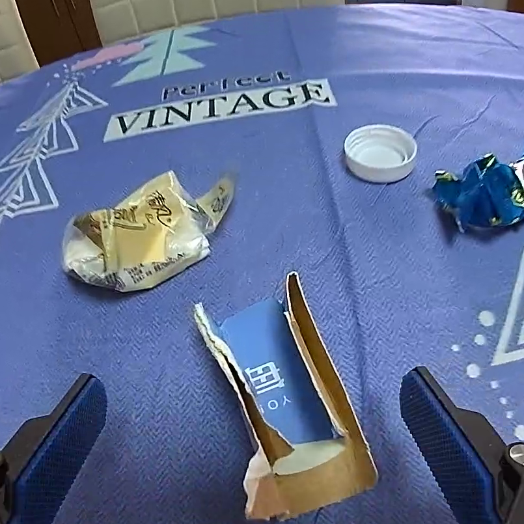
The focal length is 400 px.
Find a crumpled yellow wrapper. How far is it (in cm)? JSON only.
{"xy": [140, 234], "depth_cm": 18.0}
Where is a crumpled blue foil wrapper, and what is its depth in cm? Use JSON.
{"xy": [504, 189], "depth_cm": 15.8}
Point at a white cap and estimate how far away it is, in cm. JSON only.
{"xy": [381, 153], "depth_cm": 20.7}
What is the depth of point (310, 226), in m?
0.193
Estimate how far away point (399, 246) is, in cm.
17.8
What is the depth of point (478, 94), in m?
0.248
